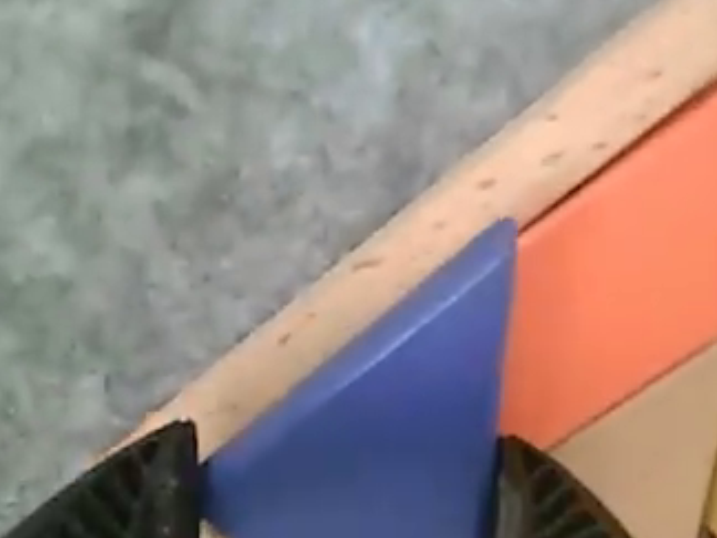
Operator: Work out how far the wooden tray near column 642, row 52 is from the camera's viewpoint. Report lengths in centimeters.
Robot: The camera sees the wooden tray near column 642, row 52 at a depth of 12.7 cm.
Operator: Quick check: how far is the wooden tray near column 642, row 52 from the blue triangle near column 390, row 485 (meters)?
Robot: Between the wooden tray near column 642, row 52 and the blue triangle near column 390, row 485, the distance is 0.062 m.
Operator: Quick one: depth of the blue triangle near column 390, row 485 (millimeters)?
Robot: The blue triangle near column 390, row 485 is at a depth of 122 mm.
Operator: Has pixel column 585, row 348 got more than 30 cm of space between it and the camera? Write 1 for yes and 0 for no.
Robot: 0
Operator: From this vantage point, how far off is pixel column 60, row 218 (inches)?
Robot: Looking through the camera, pixel column 60, row 218 is about 5.4 in away.
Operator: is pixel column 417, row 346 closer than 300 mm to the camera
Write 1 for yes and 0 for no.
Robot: 1
